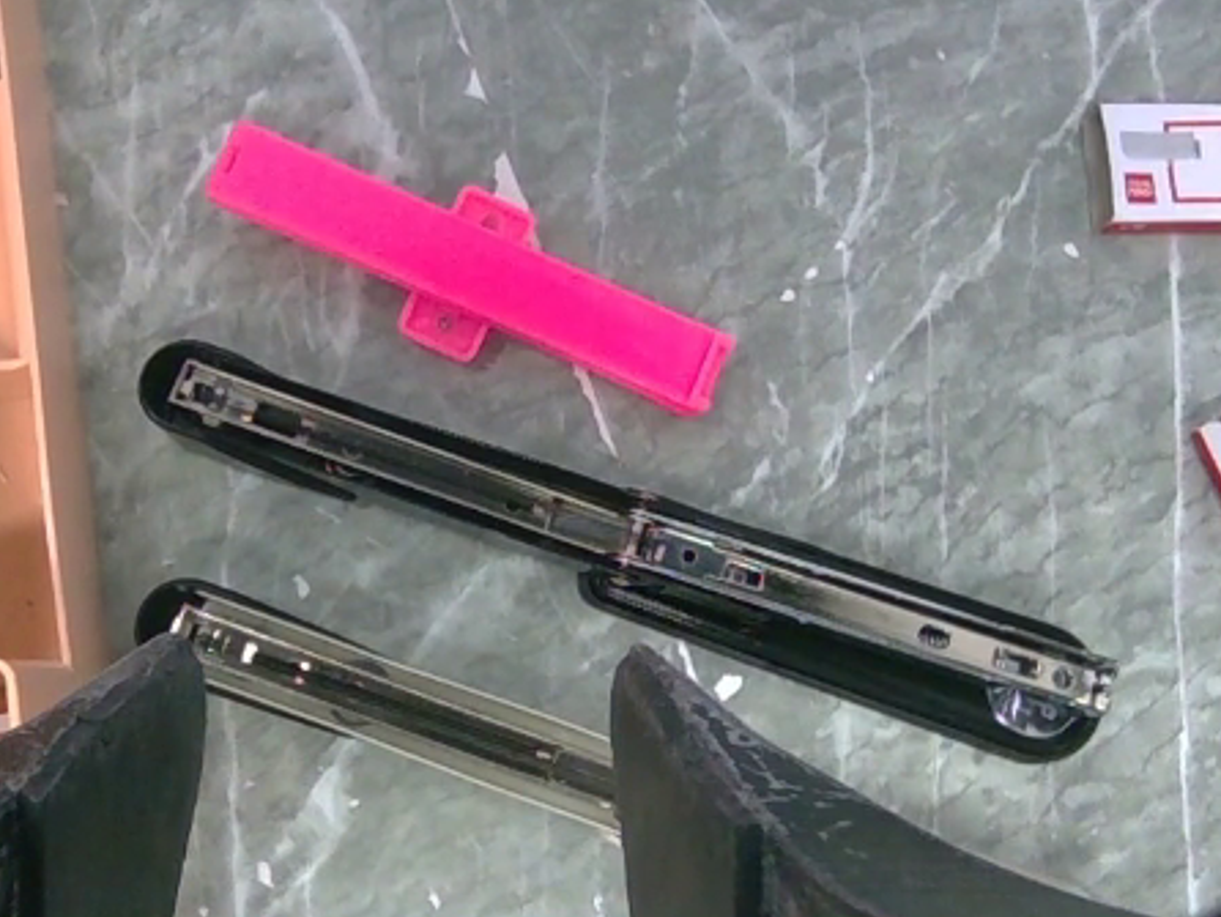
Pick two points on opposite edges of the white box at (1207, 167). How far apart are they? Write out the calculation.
True span ≈ 4.1 cm
Endpoints: (1207, 105), (1207, 231)
Apparent span = 231 - 105 = 126 px
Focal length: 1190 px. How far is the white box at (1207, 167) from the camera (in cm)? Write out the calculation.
Depth = focal length * true span / apparent span = 1190 * 4.1 / 126 = 38.7 cm
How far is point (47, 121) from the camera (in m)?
0.360
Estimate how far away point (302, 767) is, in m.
0.341
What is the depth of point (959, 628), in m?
0.327
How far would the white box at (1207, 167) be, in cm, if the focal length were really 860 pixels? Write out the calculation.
Depth = focal length * true span / apparent span = 860 * 4.1 / 126 = 28.0 cm
